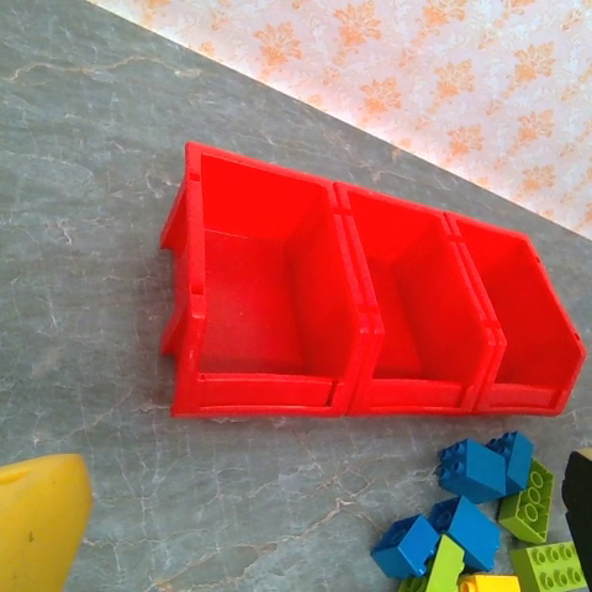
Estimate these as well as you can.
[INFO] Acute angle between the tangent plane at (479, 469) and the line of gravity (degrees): 89°
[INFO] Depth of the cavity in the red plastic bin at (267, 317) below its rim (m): 0.077 m
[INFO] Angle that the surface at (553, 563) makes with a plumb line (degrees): 88°
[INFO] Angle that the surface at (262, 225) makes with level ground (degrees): 90°
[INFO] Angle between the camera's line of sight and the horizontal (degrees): 47°
